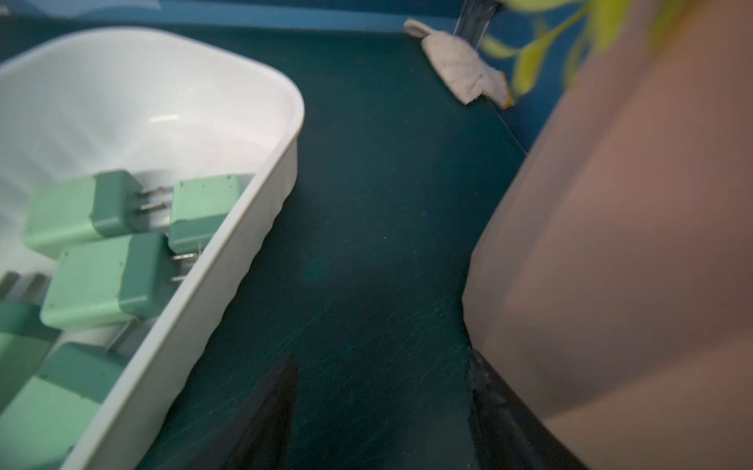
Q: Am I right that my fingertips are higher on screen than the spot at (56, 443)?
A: Yes.
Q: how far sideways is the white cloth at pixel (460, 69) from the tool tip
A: My estimate is 101 millimeters right.
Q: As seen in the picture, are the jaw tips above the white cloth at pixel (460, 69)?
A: No.
